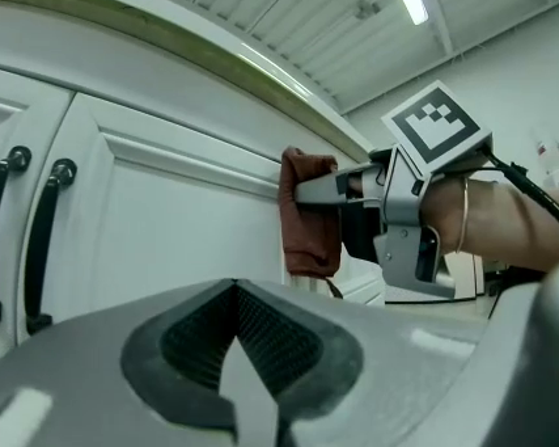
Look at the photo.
Query: What's the distance between the spot at [68, 207] and the spot at [156, 9]? (in cm)
Result: 21.3 cm.
Query: From this vantage point, how far off is the spot at [214, 274]? (in cm)
Result: 17.5 cm.
Query: From where the camera stands, is the spot at [266, 134] or the spot at [156, 9] closer?
Result: The spot at [156, 9].
